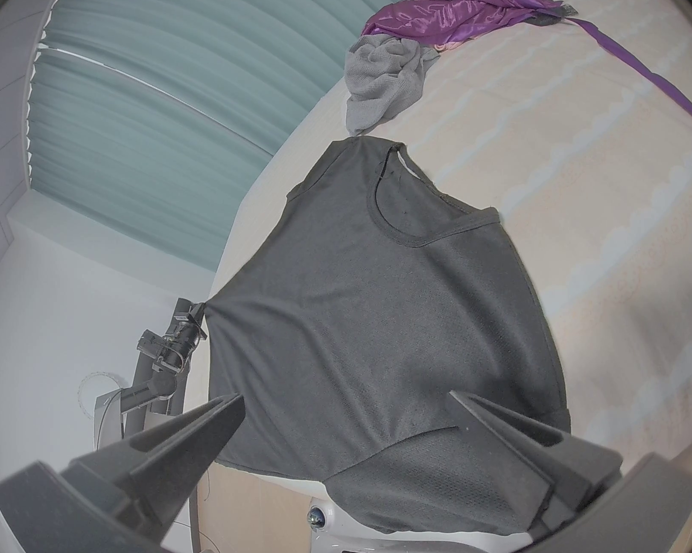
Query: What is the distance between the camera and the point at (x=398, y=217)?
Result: ~22 centimetres
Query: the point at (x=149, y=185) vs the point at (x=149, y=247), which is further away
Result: the point at (x=149, y=247)
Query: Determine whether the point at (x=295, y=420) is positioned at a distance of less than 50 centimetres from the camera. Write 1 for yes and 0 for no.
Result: 1
